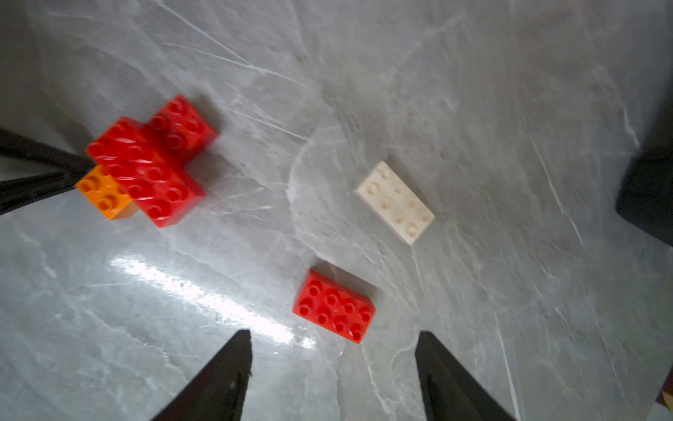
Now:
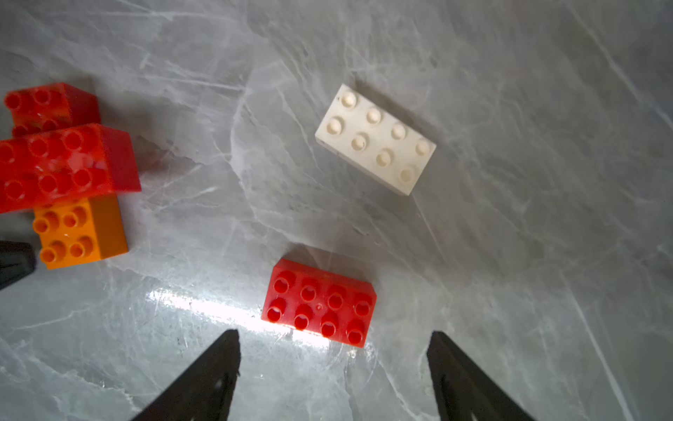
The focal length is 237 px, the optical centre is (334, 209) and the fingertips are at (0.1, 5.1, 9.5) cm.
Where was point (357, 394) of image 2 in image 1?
[344, 378]
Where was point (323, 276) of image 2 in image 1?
[341, 289]
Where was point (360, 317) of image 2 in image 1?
[362, 322]
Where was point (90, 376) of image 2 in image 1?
[136, 334]
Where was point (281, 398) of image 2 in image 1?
[287, 373]
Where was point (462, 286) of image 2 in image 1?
[431, 311]
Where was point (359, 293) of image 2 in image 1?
[364, 306]
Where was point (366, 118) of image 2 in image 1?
[394, 188]
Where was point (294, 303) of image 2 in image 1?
[318, 304]
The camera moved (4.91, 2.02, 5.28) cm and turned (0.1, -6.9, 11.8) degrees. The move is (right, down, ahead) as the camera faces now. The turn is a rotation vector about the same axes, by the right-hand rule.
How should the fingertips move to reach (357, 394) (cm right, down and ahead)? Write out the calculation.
Same point in image 1: (344, 378)
Lens distortion: small, but non-square pixels can throw off triangulation
Depth: about 16.4 cm
Right of the camera: about 1.6 cm
Down from the camera: about 12.0 cm
Offset = (right, down, depth) - fingertips = (1.6, 12.0, 16.4) - (0.1, 5.1, 9.5) = (1.5, 6.9, 6.9) cm
Between the fingers? no
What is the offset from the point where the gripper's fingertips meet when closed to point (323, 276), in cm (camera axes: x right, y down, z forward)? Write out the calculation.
Same point in image 1: (341, 289)
Lens distortion: small
With the camera's turn undone = (341, 289) rotated by (-0.1, 6.9, -11.8) degrees = (386, 285)
Shift in x = 386 - 323 = 63 px
Pixels from centre = 386 - 334 = 52 px
Depth = (focal length * move right - pixels from centre * move ahead) / shift = (237 * 4.91 - 52 * 5.28) / 63 = (1163.67 - 274.56) / 63 = 889.11 / 63 = 14.1 cm
Right of the camera: about -0.7 cm
Down from the camera: about 3.7 cm
Offset = (right, down, depth) - fingertips = (-0.7, 3.7, 14.1) - (0.1, 5.1, 9.5) = (-0.8, -1.4, 4.6) cm
Between the fingers? no
